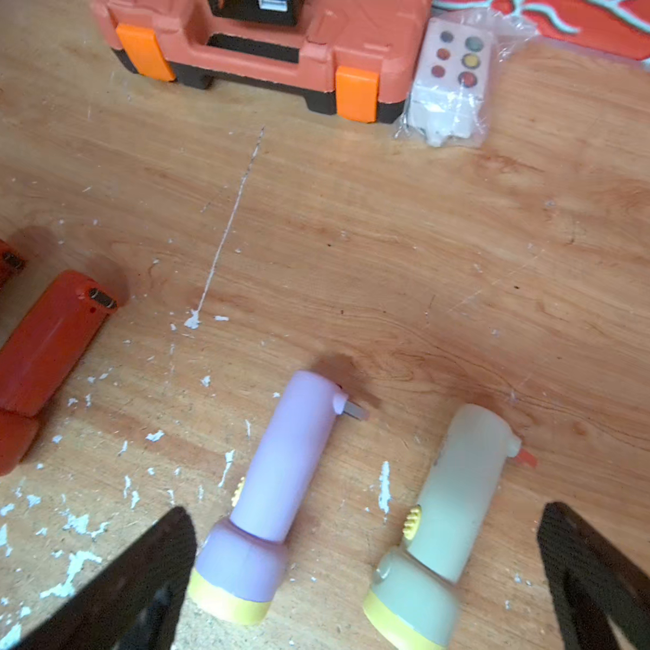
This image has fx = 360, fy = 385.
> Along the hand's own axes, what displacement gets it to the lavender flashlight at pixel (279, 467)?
left: 5.1 cm, then down: 7.6 cm, then forward: 8.7 cm
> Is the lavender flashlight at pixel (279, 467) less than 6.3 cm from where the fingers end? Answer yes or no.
no
